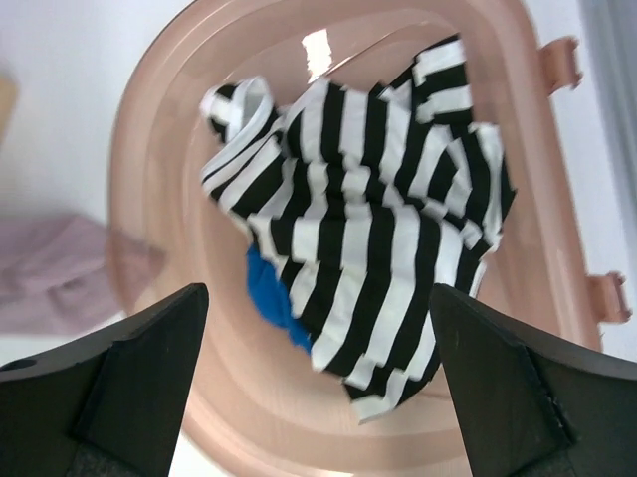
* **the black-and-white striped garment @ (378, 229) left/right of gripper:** Right
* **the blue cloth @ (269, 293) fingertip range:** 212 mm
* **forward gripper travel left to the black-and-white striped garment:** 116 mm
